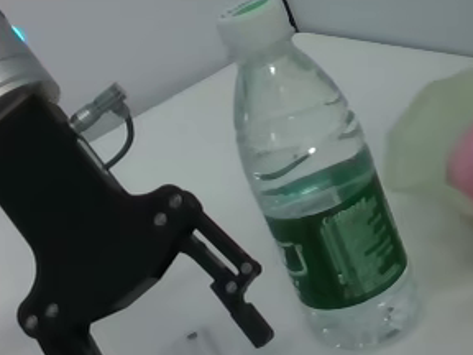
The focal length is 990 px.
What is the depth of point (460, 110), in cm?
61.0
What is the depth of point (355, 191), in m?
0.460
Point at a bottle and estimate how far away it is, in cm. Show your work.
Position in the image: (301, 142)
Edges: (245, 1), (376, 342)
Apparent span = sqrt((376 - 245)**2 + (342 - 1)**2) = 365 px
Physical span ~ 17.9 cm
Distance = focal length * physical span / apparent span = 990 * 17.9 / 365 = 48.6 cm
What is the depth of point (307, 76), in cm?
45.5
